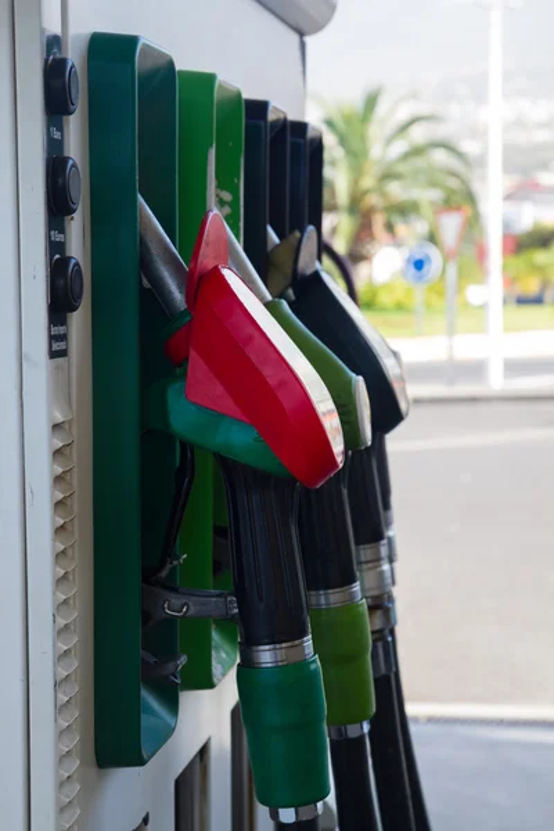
In this picture, how far from the camera is the green pump panel @ column 122, row 394? Give it in m. Round it. Just the number. -> 1.4
please estimate depth for the spot at pixel column 103, row 504
Give it in m. Round it. Just the number. -> 1.4
what is distance of the red fuel nozzle @ column 249, row 362 to the camera
Give it in m. Round it. Just the number. -> 1.3
Tell me the distance between the camera and the green plastic nozzle cover @ column 286, row 731. Give it in m. Round it. Just the number. -> 1.4
What's the distance between the green plastic nozzle cover @ column 286, row 731 and the spot at pixel column 68, row 526? Give it in m. Round it. Just the number. -> 0.2
depth of the spot at pixel column 126, row 236
Give it in m. Round it. Just the number. -> 1.4
